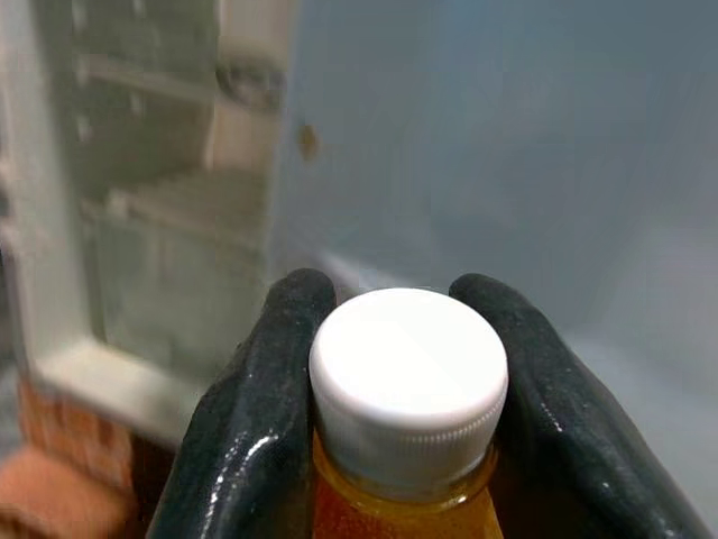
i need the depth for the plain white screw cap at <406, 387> Approximately 6.0 cm.
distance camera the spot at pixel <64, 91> Approximately 52.5 cm.
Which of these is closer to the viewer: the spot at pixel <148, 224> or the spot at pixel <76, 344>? The spot at pixel <148, 224>.
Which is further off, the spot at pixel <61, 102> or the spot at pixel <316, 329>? The spot at pixel <61, 102>.
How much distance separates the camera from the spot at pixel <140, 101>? Approximately 62.9 cm.
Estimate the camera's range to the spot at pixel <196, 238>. Approximately 55.4 cm.
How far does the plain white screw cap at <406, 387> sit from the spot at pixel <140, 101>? Approximately 69.0 cm.
